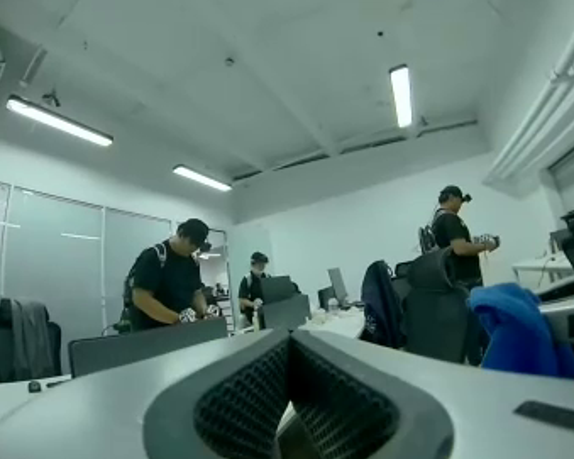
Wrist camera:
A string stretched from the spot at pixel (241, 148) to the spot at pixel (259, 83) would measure 1.5 m.
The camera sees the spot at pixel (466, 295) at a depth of 0.8 m.
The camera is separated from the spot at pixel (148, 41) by 1.9 m.
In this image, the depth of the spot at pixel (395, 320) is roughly 1.6 m.
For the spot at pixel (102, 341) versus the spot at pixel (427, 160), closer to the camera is the spot at pixel (102, 341).
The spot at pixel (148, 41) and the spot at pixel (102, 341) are 2.6 m apart.
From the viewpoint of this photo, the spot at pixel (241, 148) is 4.1 m away.
